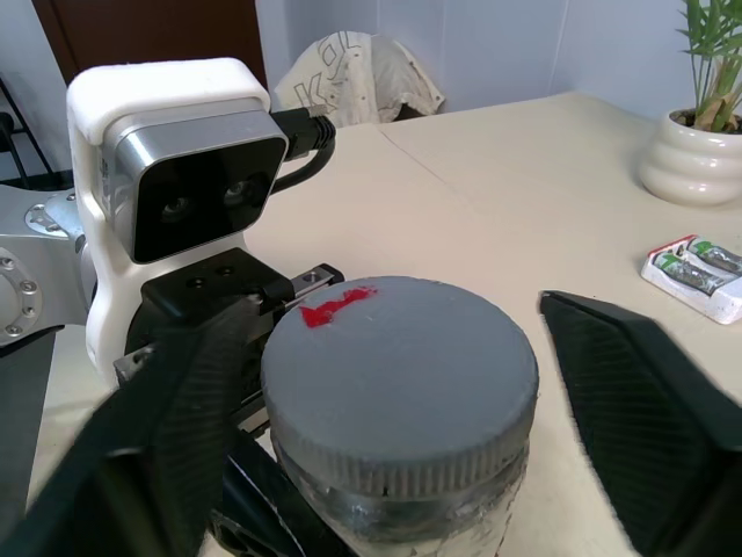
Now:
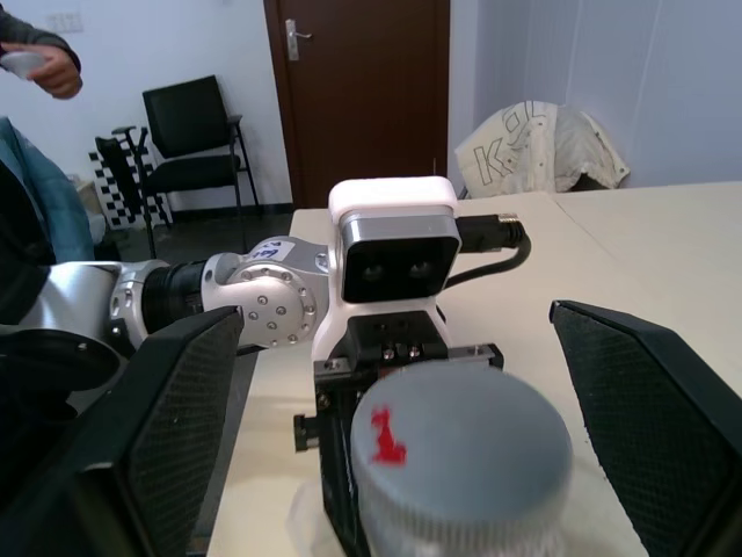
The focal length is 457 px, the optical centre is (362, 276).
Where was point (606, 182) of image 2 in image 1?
[425, 111]
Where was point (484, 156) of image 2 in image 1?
[305, 93]
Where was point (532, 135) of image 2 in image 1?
[350, 67]
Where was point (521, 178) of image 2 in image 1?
[346, 113]
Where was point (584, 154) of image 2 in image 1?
[402, 84]
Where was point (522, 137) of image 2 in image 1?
[341, 70]
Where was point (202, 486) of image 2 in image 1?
on the gripper
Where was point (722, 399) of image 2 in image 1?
on the gripper
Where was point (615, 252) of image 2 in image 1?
[444, 177]
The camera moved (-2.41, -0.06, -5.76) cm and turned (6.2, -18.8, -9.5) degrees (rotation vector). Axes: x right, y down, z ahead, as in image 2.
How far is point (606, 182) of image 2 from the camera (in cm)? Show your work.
Same point in image 1: (425, 111)
Lens distortion: small
Without the rotation = (425, 111) rotated by (-6.2, 18.8, 9.5) degrees = (612, 176)
Disparity in x = 612 − 606 = 6 px, too small to triangulate
Estimated depth ≈ 104.9 cm
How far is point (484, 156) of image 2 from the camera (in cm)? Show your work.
Same point in image 1: (305, 93)
Lens distortion: small
Without the rotation = (305, 93) rotated by (-6.2, 18.8, 9.5) degrees = (482, 151)
Disparity in y = 151 − 156 = -5 px, too small to triangulate
Estimated depth ≈ 146.0 cm
